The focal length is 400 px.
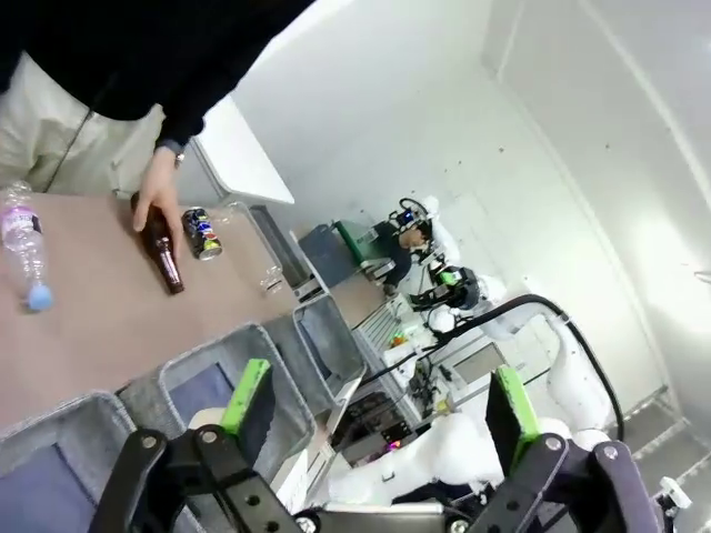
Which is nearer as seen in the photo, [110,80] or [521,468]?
[521,468]

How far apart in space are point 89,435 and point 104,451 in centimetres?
2.1

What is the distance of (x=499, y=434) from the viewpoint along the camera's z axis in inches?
4.79

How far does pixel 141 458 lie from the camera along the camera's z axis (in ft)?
0.28

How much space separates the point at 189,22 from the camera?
0.46 metres

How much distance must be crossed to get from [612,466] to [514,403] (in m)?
0.04

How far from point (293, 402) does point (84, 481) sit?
37.2cm

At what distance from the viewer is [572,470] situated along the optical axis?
0.278 ft

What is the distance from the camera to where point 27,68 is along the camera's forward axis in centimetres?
41.0

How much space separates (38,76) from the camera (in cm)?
42.7

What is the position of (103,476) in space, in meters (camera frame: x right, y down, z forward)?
(-0.242, 0.201, 0.315)

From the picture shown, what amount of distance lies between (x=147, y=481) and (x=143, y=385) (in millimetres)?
346

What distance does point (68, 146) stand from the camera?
55.8cm

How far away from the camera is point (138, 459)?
0.08 metres

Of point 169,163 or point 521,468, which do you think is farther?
point 169,163

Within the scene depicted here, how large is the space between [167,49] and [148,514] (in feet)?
1.96

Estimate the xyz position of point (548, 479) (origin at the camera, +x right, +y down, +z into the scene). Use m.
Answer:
(0.047, 0.047, 0.077)

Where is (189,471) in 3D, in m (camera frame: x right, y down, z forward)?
(-0.041, 0.051, 0.091)

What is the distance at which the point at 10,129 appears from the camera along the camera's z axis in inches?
18.35

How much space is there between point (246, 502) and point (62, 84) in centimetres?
65.8
